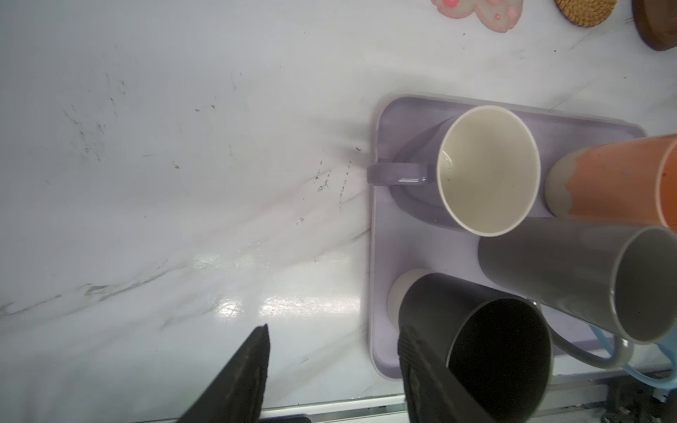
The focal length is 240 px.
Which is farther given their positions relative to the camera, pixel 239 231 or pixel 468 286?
pixel 239 231

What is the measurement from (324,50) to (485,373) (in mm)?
302

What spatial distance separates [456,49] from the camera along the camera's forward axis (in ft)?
0.84

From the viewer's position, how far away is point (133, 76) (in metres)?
0.19

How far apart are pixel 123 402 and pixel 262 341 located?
0.22 meters

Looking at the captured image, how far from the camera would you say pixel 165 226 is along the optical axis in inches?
8.00

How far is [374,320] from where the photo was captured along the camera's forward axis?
24.4cm

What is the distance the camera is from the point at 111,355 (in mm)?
198

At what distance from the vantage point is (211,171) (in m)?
0.21

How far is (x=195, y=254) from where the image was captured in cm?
20.9

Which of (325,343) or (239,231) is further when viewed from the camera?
(325,343)

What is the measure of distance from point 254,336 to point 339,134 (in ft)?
0.61

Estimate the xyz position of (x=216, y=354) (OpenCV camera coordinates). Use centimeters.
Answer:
(-10.8, 12.6, 21.5)

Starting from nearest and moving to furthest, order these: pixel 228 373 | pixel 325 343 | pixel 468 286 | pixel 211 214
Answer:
1. pixel 228 373
2. pixel 468 286
3. pixel 211 214
4. pixel 325 343

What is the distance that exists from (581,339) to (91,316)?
0.54 metres

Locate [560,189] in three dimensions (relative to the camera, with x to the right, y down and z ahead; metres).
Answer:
(0.247, -0.017, 0.260)

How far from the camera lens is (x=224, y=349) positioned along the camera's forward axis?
0.711 ft
